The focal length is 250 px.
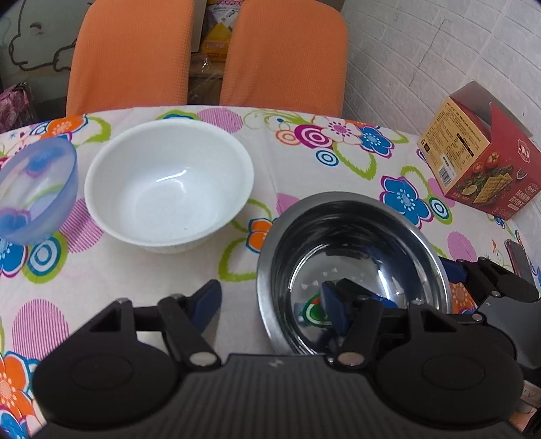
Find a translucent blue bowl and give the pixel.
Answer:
(32,189)

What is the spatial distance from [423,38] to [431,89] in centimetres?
17.4

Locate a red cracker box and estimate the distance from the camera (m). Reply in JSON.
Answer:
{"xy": [480, 159], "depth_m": 0.238}

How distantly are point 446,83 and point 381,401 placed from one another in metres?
0.701

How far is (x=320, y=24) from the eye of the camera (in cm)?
55.2

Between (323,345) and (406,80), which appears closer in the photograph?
(323,345)

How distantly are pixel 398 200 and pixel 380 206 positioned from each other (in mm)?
103

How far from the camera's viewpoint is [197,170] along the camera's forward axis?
0.196 m

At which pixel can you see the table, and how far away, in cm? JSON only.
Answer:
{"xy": [101, 270], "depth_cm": 14.2}

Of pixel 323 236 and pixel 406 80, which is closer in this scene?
pixel 323 236

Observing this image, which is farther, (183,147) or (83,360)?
(183,147)

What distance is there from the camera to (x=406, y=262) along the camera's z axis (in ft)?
0.585

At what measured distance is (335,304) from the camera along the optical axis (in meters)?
0.120

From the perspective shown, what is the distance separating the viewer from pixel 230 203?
159mm

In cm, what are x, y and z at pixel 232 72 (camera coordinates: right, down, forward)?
(-12.5, -40.8, 57.9)

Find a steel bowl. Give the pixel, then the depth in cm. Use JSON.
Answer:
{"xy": [352, 257], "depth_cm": 19.2}

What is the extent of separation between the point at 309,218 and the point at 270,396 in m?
0.126

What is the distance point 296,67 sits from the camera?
2.043ft

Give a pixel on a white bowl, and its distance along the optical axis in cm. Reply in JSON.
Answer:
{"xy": [169, 179], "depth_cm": 19.3}

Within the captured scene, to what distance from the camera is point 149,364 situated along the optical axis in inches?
2.06

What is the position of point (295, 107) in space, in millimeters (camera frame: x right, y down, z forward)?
(48, -353, 705)

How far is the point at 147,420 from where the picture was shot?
0.035 meters
